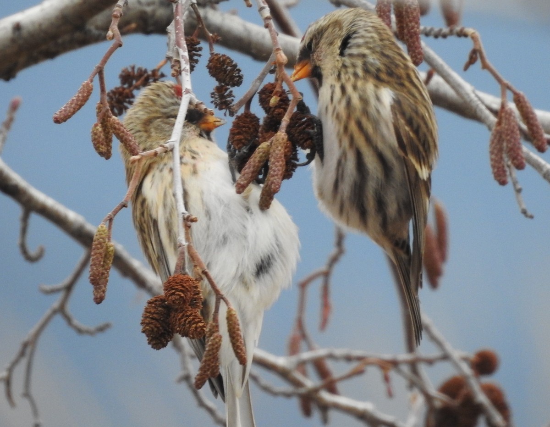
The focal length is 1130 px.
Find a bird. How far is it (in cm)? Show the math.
Location: (373, 140)
Edges: (343, 10), (417, 343)
Size in the image = √((417 − 343)² + (343 − 10)²) = 341 px
Physical size ≈ 12.0 cm
Depth = focal length × physical size / size in the image = 1130 × 12.0 / 341 = 39.8 cm
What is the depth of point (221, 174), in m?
0.390
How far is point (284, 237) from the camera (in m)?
0.398
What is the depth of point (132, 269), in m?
0.482
